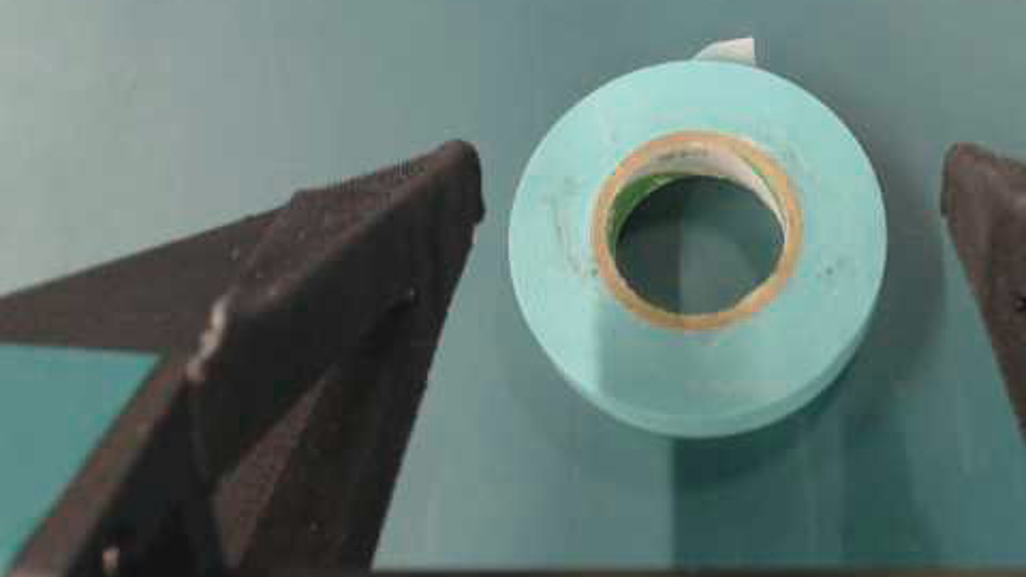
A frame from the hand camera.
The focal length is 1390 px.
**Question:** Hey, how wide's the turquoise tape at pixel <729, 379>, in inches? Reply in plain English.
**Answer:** For the turquoise tape at pixel <729, 379>, the width is 2.1 in.

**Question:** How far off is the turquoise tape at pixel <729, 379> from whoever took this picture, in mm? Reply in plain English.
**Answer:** The distance between the lens and the turquoise tape at pixel <729, 379> is 186 mm.

